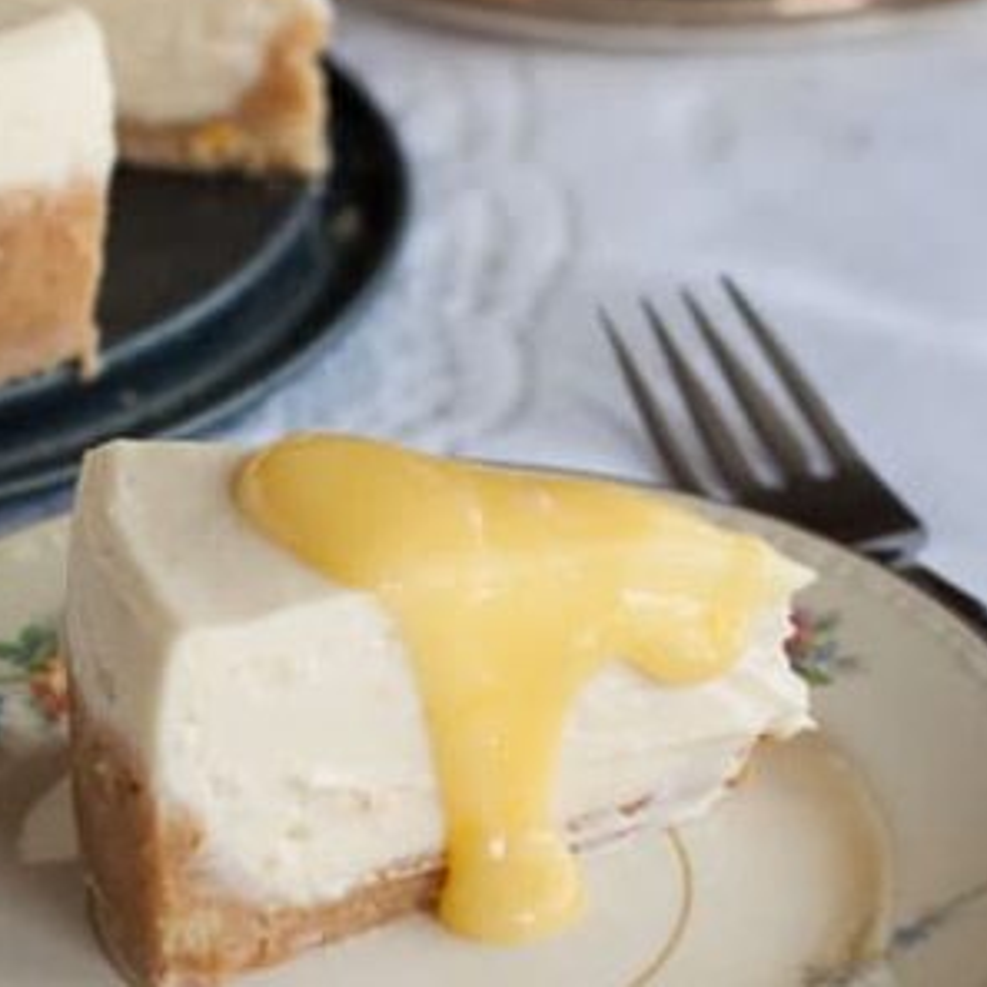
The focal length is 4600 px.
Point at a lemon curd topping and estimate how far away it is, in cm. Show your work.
Location: (510, 629)
Endpoints: (377, 443), (583, 902)
Size in pixels = sqrt((583 - 377)^2 + (902 - 443)^2) = 503 px
Physical size ≈ 5.8 cm
Distance from the camera = focal length * physical size / size in pixels = 4600 * 5.8 / 503 = 53.0 cm
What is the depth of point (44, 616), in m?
0.577
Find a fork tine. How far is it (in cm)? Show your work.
Location: (702, 410)
Endpoints: (646, 300), (746, 490)
Size in pixels = sqrt((746 - 646)^2 + (490 - 300)^2) = 215 px
Physical size ≈ 3.0 cm
Distance from the camera = focal length * physical size / size in pixels = 4600 * 3.0 / 215 = 64.2 cm
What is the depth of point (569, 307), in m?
0.696
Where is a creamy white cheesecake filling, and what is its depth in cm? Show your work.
Location: (340, 692)
Endpoints: (68, 619), (719, 792)
Size in pixels = sqrt((719 - 68)^2 + (792 - 619)^2) = 674 px
Physical size ≈ 7.7 cm
Distance from the camera = focal length * physical size / size in pixels = 4600 * 7.7 / 674 = 52.6 cm
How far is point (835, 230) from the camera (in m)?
0.721
